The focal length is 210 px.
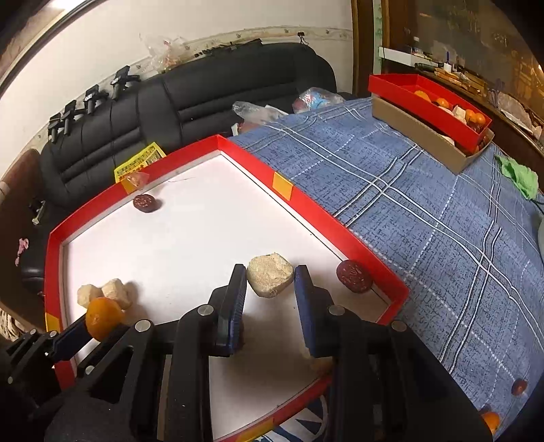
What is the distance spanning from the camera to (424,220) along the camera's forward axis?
0.565 feet

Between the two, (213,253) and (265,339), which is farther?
(213,253)

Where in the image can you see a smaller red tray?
(401, 85)

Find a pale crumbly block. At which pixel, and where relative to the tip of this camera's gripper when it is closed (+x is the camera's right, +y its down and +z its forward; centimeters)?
(269, 279), offset (-0.1, -0.4, -1.5)

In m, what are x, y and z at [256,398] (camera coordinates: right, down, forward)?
(-0.008, 0.109, 0.095)

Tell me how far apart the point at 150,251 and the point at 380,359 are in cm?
18.9

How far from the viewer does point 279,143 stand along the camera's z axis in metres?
0.275

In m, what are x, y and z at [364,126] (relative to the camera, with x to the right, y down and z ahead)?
(0.160, -0.160, 0.299)

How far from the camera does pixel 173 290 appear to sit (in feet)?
0.474

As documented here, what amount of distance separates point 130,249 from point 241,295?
0.460 feet

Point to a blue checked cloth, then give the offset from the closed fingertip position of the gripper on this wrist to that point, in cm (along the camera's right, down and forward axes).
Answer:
[425, 211], offset (16.7, -4.8, 5.0)

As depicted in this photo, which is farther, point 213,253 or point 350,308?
point 213,253

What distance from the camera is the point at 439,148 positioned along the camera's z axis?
0.224 m

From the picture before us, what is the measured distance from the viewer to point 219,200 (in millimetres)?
205

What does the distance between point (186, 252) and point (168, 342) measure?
109mm

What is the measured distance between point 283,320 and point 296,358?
2.8cm

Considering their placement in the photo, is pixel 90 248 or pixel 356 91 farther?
pixel 356 91

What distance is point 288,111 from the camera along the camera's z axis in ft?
3.092

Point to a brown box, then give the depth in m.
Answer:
[415, 131], 0.255 m

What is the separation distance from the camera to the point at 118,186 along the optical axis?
0.643 ft

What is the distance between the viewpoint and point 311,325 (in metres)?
0.075
